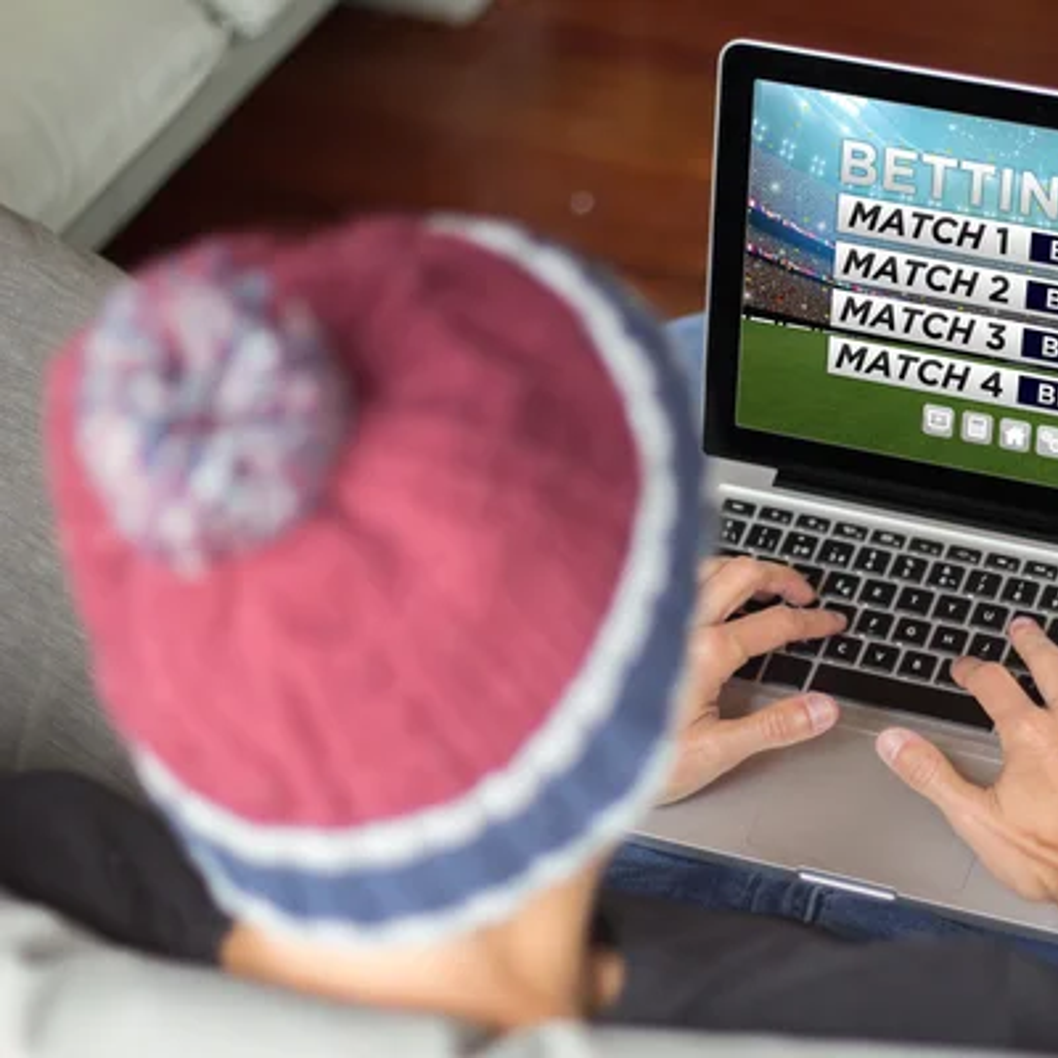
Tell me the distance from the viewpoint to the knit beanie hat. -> The distance between the camera and the knit beanie hat comes out to 3.6 ft.
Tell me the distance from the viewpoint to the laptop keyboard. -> The distance between the camera and the laptop keyboard comes out to 5.5 ft.
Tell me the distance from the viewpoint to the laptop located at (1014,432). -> The distance between the camera and the laptop located at (1014,432) comes out to 5.5 ft.
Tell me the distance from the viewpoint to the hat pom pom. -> The distance between the camera and the hat pom pom comes out to 3.6 ft.
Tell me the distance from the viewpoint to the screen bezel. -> The distance between the camera and the screen bezel comes out to 5.6 ft.
